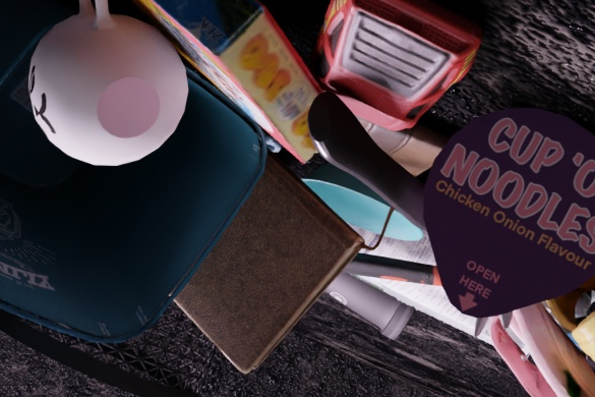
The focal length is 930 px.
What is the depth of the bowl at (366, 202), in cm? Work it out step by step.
Opposite edges: (320, 166), (415, 240)
Real size ≈ 10.8 cm
Size in pixels = √((415 − 320)² + (240 − 166)²) = 120 px
Distance from the camera = focal length × real size ÷ size in pixels = 930 × 10.8 ÷ 120 = 83.7 cm
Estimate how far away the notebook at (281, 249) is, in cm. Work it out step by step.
Opposite edges: (316, 195), (199, 330)
Real size ≈ 14.8 cm
Size in pixels = √((316 − 199)² + (330 − 195)²) = 179 px
Distance from the camera = focal length × real size ÷ size in pixels = 930 × 14.8 ÷ 179 = 76.9 cm
